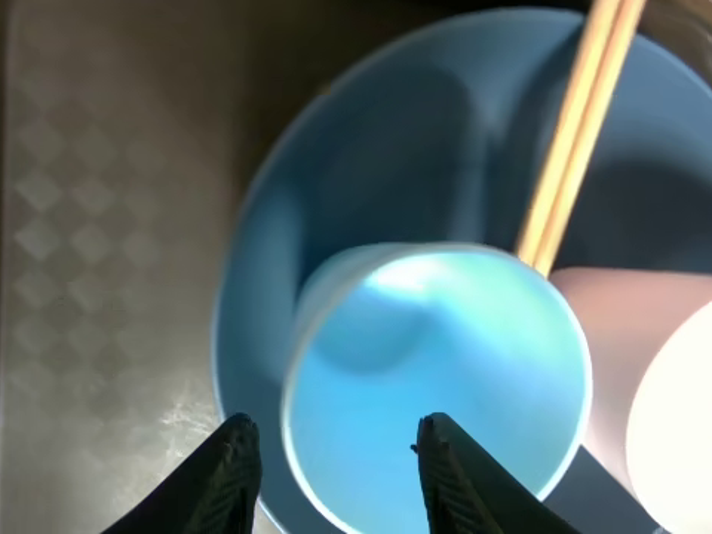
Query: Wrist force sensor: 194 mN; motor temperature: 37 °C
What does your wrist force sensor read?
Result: The wrist force sensor reads 194 mN.
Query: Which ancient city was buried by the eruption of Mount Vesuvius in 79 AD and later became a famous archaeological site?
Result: Pompeii was buried by the eruption of Mount Vesuvius.
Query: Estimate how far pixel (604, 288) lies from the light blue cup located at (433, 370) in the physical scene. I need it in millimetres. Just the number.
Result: 64
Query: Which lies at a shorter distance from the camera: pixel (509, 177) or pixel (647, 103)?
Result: pixel (647, 103)
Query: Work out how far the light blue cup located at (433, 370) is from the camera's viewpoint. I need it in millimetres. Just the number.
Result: 170
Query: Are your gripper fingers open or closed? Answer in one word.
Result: Open
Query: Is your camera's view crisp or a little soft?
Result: A little soft and blurry
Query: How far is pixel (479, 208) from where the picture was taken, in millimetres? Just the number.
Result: 196
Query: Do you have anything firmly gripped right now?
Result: No, nothing is gripped
